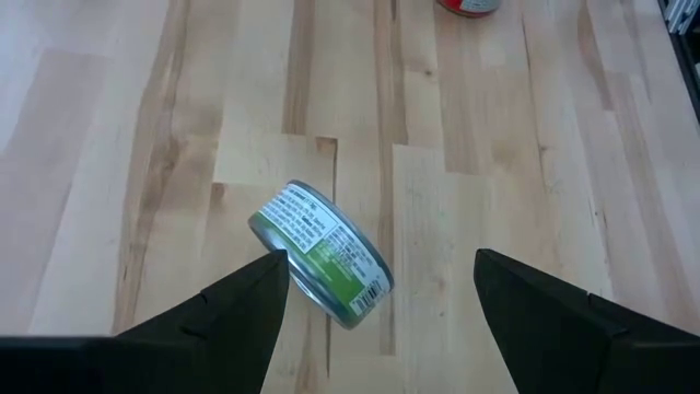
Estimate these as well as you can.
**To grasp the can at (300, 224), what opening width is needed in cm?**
approximately 3.8 cm

